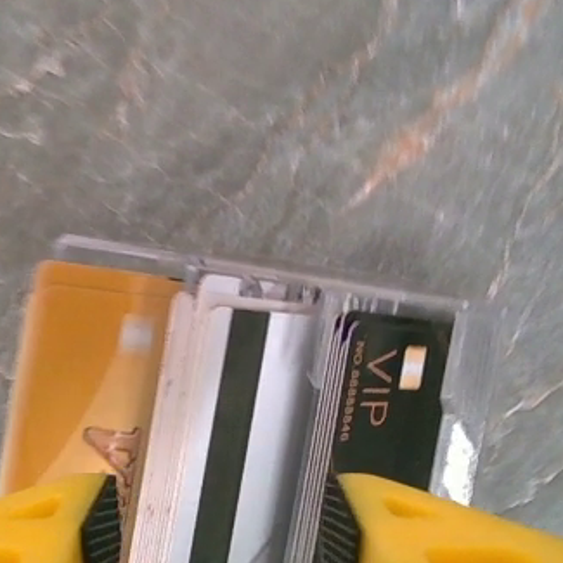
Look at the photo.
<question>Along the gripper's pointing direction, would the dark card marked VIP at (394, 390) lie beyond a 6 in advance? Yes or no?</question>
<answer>no</answer>
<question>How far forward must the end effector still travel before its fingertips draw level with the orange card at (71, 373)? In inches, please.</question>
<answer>I'd say 2.7 in.</answer>
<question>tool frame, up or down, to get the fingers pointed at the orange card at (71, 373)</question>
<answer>For pointing at the orange card at (71, 373), the required vertical shift in the gripper frame is down.</answer>
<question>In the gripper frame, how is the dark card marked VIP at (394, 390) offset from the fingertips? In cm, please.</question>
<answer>Go 4.5 cm right, 3.7 cm down and 7.5 cm forward.</answer>
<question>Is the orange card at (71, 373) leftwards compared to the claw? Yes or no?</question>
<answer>yes</answer>
